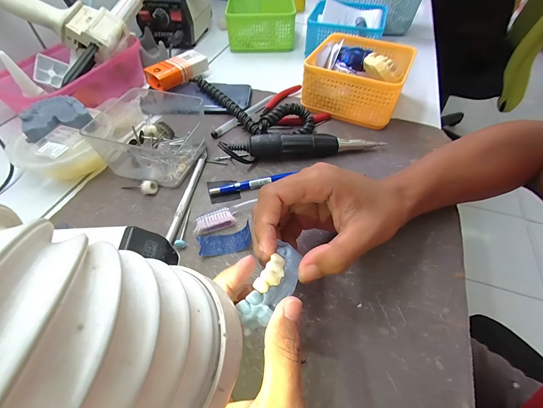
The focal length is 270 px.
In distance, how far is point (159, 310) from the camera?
0.073 m

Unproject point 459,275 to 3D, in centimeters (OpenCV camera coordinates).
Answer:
(16.7, 6.3, 23.9)

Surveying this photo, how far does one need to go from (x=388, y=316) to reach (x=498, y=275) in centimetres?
114.8

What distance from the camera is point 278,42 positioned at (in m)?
0.519

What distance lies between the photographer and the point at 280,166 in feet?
1.058

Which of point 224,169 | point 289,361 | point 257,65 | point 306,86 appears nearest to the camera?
point 289,361

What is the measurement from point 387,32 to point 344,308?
0.601m

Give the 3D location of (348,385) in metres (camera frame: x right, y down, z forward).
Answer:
(0.054, 0.127, 0.189)

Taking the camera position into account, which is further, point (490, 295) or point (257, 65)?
point (490, 295)

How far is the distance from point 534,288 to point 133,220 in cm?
137.6

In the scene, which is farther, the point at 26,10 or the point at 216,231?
the point at 26,10

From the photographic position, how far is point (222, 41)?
0.553 metres

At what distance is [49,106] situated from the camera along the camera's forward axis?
0.309 meters

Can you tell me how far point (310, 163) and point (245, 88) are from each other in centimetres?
18.8

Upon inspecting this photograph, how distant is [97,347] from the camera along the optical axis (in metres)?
0.057

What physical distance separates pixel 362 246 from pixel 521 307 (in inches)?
49.90

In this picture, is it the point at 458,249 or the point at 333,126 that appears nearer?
the point at 458,249

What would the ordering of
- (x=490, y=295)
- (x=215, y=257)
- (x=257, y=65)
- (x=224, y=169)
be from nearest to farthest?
(x=215, y=257) < (x=224, y=169) < (x=257, y=65) < (x=490, y=295)

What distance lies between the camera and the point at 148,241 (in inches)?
7.62

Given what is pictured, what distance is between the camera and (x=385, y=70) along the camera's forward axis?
13.79 inches

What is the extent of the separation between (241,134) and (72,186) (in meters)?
0.210

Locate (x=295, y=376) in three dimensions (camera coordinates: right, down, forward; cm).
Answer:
(1.1, 8.3, 13.1)

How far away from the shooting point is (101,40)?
1.177 ft
